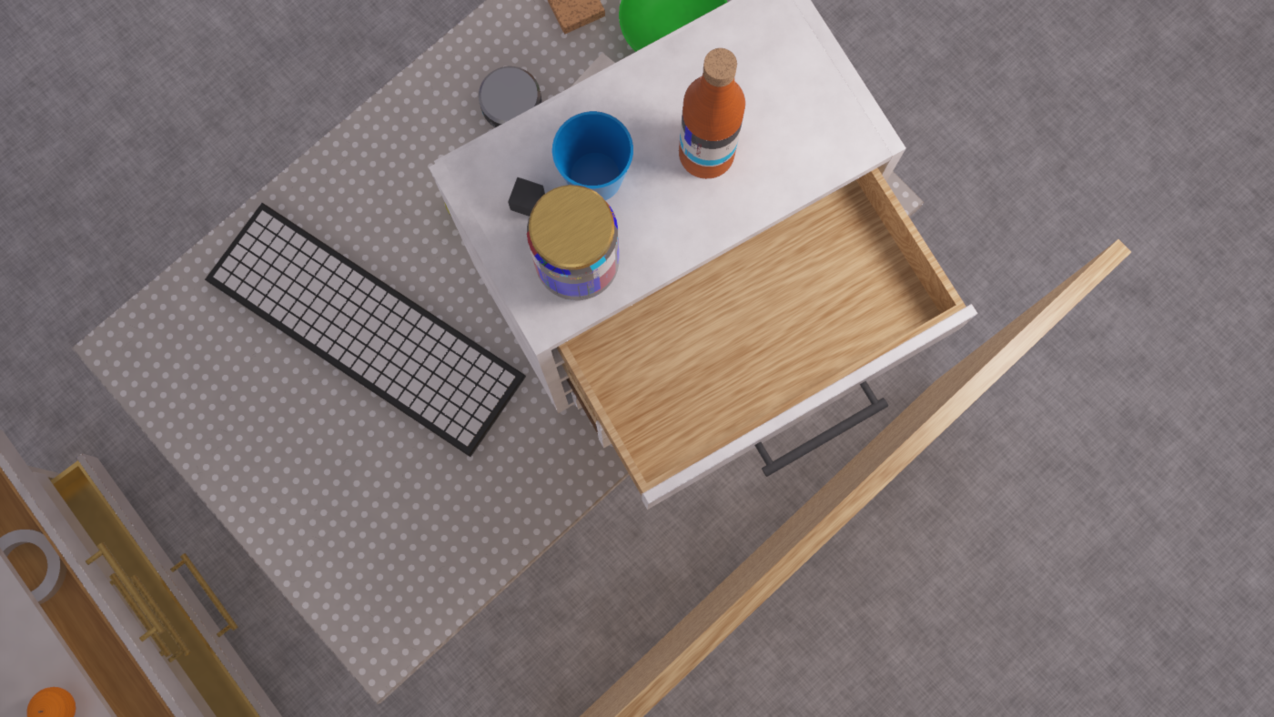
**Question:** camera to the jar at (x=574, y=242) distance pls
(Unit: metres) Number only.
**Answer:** 1.25

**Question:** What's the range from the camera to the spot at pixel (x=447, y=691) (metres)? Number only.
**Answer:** 2.29

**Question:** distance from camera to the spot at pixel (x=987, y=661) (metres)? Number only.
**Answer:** 2.30

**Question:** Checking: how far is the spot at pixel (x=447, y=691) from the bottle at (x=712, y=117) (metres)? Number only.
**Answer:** 1.37

